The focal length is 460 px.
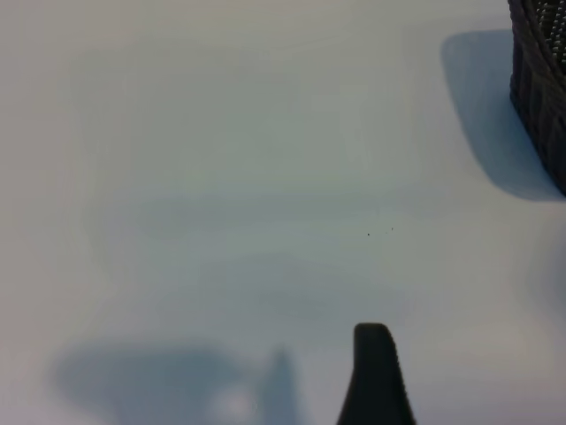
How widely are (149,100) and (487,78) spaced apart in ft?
1.026

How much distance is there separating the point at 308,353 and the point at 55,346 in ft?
0.526

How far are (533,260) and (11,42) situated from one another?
19.61 inches

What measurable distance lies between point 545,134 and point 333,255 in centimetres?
19.7

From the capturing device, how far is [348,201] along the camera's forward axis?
35.7 centimetres

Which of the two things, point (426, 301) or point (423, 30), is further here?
point (423, 30)

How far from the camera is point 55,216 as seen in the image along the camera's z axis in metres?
0.343

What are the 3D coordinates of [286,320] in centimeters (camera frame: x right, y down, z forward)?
(-0.2, 7.9, 30.4)

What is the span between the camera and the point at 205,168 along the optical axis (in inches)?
14.51

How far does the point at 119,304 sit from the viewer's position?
30.8cm

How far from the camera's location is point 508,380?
0.960 ft

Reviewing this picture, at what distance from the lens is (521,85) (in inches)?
15.27

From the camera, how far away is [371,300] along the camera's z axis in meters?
0.315

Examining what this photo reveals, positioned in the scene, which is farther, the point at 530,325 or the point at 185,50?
the point at 185,50

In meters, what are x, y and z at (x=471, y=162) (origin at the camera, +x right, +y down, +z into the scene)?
(0.153, -0.032, 0.382)

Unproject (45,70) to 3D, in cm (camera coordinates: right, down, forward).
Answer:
(-22.2, -11.9, 42.1)

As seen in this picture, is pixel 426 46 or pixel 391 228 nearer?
pixel 391 228

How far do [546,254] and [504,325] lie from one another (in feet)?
0.232

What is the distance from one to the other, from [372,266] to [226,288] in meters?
0.105

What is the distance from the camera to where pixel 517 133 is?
1.318 feet

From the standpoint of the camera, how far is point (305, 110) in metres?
0.405
